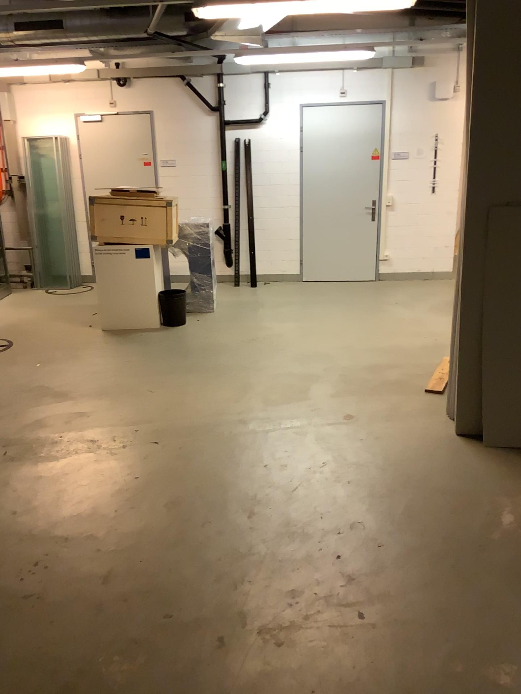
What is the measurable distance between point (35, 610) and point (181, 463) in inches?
46.9

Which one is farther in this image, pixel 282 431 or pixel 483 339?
pixel 282 431

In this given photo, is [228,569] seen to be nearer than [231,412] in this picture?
Yes

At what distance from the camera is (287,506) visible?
9.34 ft

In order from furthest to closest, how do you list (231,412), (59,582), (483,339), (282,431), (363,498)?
(231,412) > (282,431) > (483,339) > (363,498) > (59,582)

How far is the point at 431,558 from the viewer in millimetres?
2430

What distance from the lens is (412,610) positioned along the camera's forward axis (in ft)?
7.09

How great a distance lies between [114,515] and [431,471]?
5.47 ft

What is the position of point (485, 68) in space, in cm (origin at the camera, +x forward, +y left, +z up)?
(316, -124, 149)

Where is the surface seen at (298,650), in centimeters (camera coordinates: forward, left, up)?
(200, -14, -108)

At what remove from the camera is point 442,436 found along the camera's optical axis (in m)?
3.49

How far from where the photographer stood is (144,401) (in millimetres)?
4160

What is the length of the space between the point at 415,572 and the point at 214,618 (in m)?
0.83

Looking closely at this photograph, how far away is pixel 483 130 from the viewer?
3.21 metres

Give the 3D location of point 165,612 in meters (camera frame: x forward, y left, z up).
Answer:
(2.20, 0.36, -1.04)

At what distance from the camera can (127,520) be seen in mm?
2775

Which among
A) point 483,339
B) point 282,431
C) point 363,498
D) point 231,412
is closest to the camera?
point 363,498

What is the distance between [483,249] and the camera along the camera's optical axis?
3363 millimetres

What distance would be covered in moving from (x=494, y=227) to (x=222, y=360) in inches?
97.9

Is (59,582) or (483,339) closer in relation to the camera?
(59,582)

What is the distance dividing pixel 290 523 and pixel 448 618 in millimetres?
823

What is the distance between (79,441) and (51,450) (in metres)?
0.17

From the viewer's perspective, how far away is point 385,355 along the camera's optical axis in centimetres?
493
